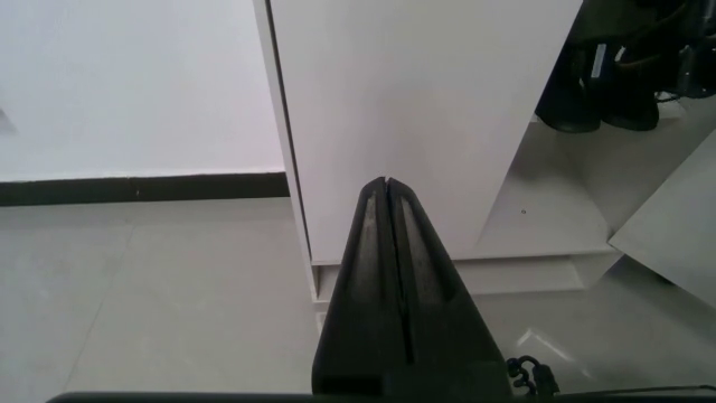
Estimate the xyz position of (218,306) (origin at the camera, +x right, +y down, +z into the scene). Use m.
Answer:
(-0.190, 0.138, 0.500)

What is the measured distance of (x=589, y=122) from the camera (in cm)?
31.9

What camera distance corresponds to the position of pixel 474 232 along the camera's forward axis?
392 mm

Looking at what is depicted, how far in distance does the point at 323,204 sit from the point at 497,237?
227 mm

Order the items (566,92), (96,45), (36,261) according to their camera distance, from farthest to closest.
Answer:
(36,261) > (96,45) > (566,92)

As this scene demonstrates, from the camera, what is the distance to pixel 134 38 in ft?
1.392

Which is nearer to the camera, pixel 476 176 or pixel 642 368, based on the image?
pixel 476 176

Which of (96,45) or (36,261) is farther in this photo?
(36,261)

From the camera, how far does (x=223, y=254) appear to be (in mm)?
547

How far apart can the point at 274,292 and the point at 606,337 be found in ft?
1.496

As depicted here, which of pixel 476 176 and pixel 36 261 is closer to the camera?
pixel 476 176

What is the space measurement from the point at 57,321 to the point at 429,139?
0.541 meters

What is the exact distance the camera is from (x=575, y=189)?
479 millimetres

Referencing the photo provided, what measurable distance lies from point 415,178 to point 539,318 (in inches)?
12.67

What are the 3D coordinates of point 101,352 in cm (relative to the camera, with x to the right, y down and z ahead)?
(-32.7, 18.6, 46.0)

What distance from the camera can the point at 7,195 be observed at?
574mm

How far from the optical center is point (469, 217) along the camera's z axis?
0.371 meters

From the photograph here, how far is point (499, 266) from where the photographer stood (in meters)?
0.536

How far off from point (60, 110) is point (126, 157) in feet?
0.317

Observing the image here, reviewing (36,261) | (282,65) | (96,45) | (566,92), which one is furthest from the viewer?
(36,261)

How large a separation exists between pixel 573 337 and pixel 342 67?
468 millimetres

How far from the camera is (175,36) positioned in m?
0.424

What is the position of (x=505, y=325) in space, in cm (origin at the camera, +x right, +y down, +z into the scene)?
(20.2, 16.2, 49.4)
